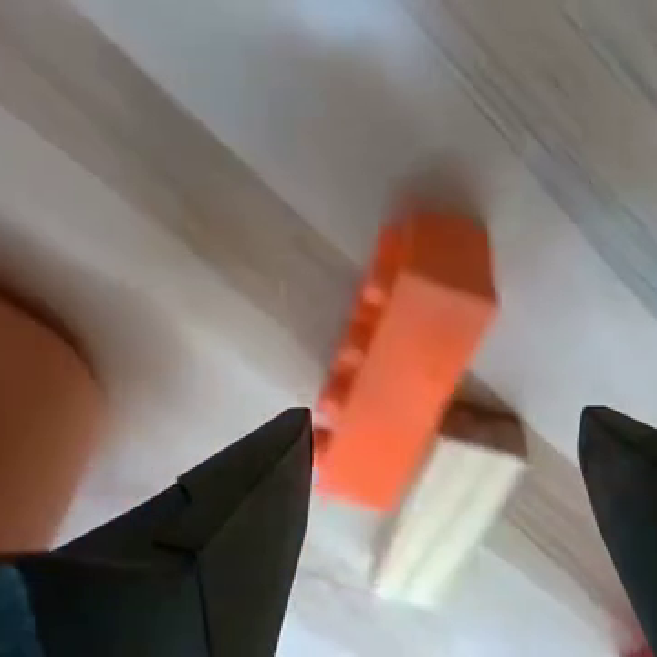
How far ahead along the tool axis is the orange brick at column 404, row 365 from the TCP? roughly 0.010 meters
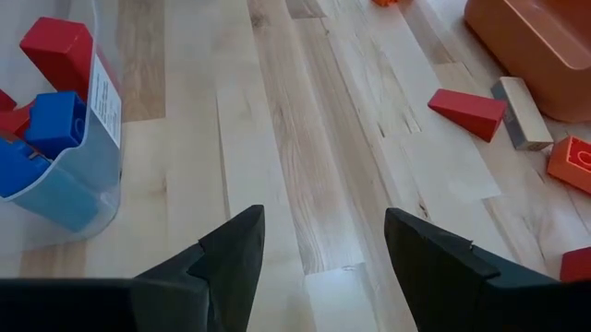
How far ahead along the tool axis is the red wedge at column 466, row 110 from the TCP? roughly 0.174 meters
